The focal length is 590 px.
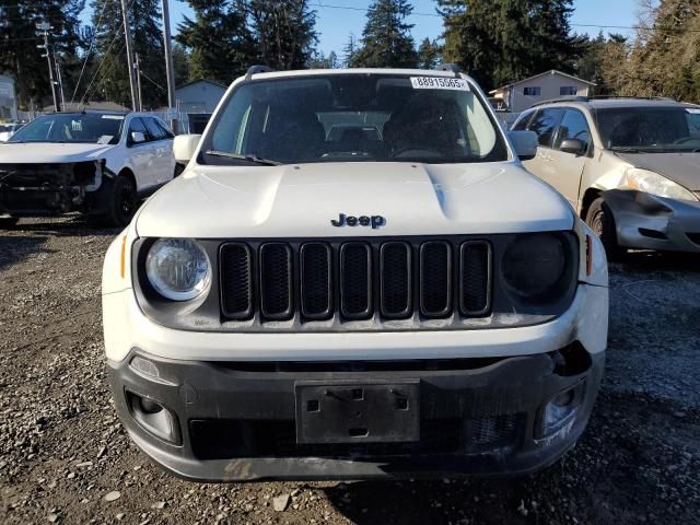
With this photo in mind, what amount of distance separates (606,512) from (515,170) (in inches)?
61.8

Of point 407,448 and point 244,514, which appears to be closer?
point 407,448

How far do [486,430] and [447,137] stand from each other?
1798 mm

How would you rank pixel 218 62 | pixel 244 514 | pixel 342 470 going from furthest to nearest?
pixel 218 62, pixel 244 514, pixel 342 470

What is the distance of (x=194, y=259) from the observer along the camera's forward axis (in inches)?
83.8

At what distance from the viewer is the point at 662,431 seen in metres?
3.01

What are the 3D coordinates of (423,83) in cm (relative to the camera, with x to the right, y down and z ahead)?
(45, -109, 361)

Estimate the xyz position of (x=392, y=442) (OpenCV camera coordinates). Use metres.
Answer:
(0.14, 0.60, 1.98)

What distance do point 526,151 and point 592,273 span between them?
137 centimetres

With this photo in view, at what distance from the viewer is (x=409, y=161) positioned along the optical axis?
3.04 meters

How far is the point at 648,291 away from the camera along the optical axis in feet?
17.5

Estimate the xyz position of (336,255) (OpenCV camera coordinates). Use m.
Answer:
(-0.05, -0.02, 2.03)

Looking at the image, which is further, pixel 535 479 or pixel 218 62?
pixel 218 62

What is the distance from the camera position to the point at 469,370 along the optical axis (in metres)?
1.99

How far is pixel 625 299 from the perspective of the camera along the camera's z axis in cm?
514

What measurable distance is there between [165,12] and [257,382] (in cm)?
2437

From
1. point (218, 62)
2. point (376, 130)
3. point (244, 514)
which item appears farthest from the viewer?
point (218, 62)

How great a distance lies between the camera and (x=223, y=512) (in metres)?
2.49

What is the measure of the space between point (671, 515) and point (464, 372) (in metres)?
1.20

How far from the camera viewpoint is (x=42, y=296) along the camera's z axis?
5543mm

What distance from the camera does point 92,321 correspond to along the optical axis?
4812mm

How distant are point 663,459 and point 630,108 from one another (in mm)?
5269

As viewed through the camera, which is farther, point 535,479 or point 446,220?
point 535,479
